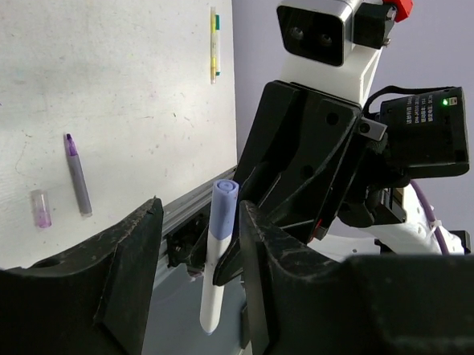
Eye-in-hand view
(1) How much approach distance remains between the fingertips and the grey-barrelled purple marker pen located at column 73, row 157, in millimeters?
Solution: Approx. 161 millimeters.
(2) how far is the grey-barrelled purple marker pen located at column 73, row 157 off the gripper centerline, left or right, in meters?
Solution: About 0.16 meters to the left.
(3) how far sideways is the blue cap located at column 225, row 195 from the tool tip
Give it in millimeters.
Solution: About 12 millimeters to the right.
